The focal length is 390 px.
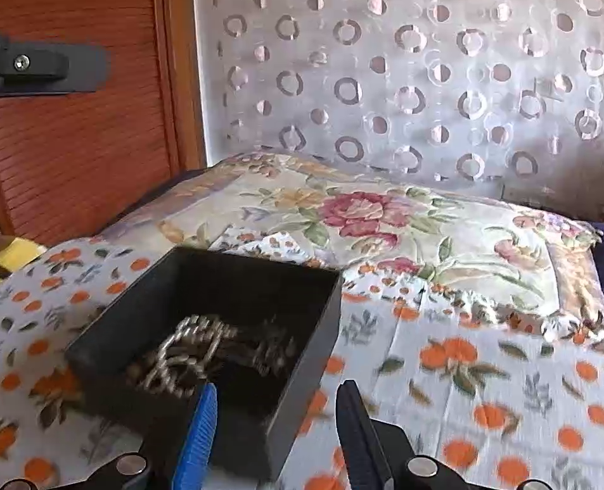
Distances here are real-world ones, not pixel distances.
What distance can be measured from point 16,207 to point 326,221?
81.8cm

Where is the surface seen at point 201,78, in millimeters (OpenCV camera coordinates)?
(-583, -1026, 2164)

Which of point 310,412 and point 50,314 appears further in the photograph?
point 50,314

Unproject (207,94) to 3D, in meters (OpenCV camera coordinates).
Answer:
(-0.553, -0.927, 2.206)

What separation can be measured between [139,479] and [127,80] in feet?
4.092

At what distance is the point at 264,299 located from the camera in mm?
267

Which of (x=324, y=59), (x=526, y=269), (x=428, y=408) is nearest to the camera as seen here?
(x=428, y=408)

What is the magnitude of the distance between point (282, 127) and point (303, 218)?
1230 mm

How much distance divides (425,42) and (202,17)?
125.3cm

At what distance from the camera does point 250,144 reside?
226.9 centimetres

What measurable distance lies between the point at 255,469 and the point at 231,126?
2.278m

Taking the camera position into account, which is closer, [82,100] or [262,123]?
[82,100]

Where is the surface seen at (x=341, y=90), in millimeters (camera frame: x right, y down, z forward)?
(213, -816, 1944)

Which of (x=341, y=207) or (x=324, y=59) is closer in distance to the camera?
(x=341, y=207)

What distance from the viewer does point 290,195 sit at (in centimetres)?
121.6

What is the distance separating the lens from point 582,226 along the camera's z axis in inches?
42.44

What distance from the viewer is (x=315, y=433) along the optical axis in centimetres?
20.2

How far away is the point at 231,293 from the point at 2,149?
2.692 feet

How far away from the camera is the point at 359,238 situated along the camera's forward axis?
3.238 feet

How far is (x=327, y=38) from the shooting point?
183.5cm

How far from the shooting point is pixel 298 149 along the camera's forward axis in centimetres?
218.8

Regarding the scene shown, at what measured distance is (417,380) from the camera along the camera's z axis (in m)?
0.235

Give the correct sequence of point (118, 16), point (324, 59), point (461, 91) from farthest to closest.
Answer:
point (324, 59), point (461, 91), point (118, 16)
